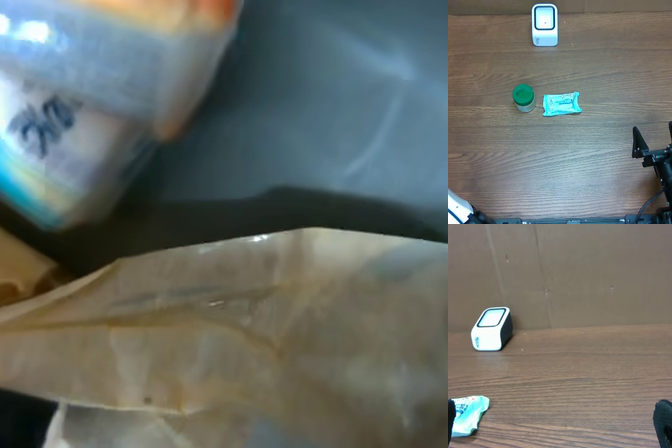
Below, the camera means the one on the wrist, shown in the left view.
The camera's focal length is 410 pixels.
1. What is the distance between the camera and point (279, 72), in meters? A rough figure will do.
Approximately 0.09 m.
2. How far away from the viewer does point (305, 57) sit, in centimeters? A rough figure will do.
The camera is 9 cm from point (305, 57).
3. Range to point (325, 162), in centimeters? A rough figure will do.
I'd estimate 9 cm.
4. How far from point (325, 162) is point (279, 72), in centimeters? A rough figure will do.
That's roughly 2 cm.
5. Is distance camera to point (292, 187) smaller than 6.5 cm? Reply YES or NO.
NO
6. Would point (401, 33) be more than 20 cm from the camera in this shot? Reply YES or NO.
NO
